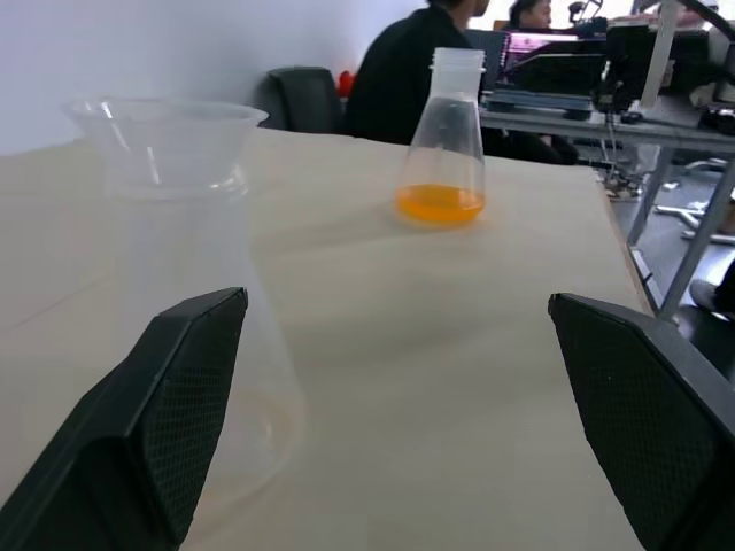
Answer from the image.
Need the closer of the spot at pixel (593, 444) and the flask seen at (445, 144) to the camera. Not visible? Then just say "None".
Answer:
The spot at pixel (593, 444).
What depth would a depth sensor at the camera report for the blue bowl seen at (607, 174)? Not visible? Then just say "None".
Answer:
None
